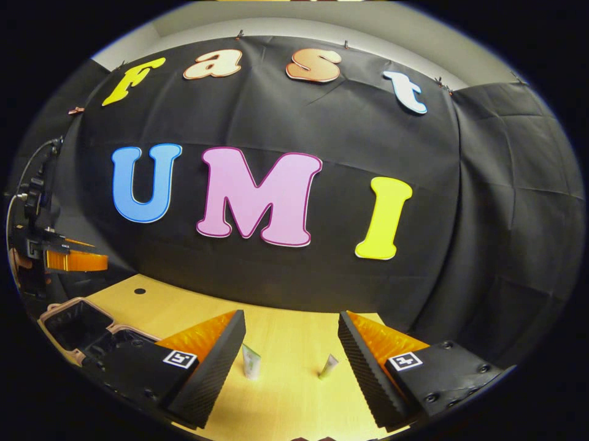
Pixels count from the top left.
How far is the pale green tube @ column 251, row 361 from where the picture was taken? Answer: 12 inches.
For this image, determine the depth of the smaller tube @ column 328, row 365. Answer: 13 inches.
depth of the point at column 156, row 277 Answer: 27 inches.
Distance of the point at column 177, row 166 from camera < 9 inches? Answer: No.
